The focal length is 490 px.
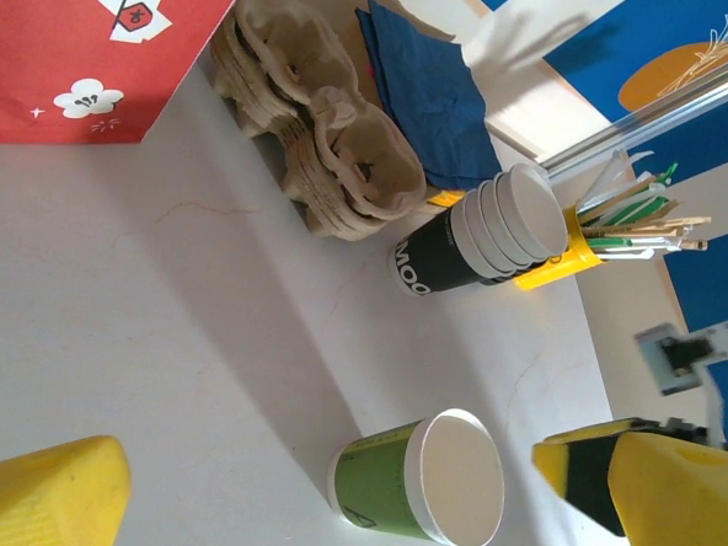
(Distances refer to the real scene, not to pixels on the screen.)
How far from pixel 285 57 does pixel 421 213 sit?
0.24 metres

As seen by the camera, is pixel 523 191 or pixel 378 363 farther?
pixel 378 363

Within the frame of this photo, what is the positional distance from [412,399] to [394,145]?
0.24 meters

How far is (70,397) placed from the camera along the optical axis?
27.4 cm

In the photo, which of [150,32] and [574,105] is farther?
[574,105]

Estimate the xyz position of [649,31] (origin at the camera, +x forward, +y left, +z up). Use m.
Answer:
(0.683, -0.403, 0.340)

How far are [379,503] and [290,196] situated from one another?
10.36 inches

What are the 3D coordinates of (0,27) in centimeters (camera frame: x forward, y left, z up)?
(21.5, 16.3, 11.0)

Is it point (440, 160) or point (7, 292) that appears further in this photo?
point (440, 160)

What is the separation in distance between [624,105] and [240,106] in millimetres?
701

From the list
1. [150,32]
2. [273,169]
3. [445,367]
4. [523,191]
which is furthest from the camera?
[445,367]

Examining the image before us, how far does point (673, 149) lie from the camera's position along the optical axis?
0.82 m

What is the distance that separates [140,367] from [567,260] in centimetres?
52.4

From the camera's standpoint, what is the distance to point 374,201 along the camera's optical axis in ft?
1.41

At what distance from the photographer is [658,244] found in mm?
596

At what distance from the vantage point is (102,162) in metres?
0.34

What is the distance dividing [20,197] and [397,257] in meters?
0.32

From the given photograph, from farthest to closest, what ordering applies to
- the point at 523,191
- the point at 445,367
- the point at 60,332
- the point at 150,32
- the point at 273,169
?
the point at 445,367
the point at 273,169
the point at 523,191
the point at 60,332
the point at 150,32

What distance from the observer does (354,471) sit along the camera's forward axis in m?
0.34

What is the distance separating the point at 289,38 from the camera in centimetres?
42.8

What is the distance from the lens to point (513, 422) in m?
0.57

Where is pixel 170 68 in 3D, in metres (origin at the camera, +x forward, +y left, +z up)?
(0.286, 0.115, 0.122)

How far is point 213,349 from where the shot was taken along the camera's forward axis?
0.34m
